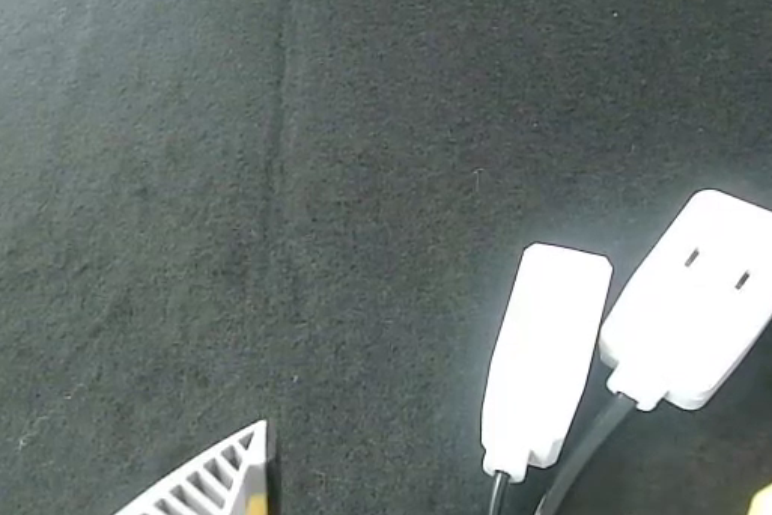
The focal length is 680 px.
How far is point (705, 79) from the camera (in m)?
0.22
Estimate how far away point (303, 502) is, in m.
0.19
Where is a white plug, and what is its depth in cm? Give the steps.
Position in the image: (720, 273)
Edges: (631, 396), (764, 209)
Apparent size = √((764 − 631)² + (396 − 209)²) = 229 px
Real size ≈ 5.7 cm
Depth = focal length × real size / apparent size = 680 × 5.7 / 229 = 16.9 cm
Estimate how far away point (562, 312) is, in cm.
16.8
